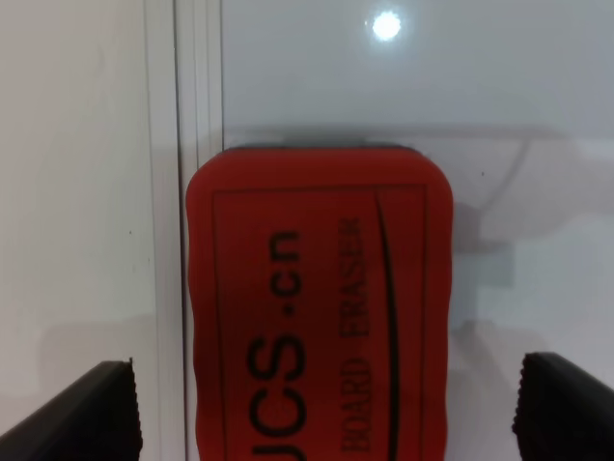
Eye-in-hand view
the eraser at <317, 306> range from camera (centimetres): 12.2
depth excess of the spot at <26, 388> over the spot at <424, 207> (centimetres): 2.3
the spot at <571, 42> camera range (centimetres): 13.0
the spot at <318, 160> camera range (centimetres): 11.9
the spot at <571, 42>–the eraser at <317, 306> distance (centimetres): 8.1
the spot at <367, 347> to the spot at <123, 84> dist (centimetres): 7.8
range to the spot at <123, 84> (centimetres): 13.1
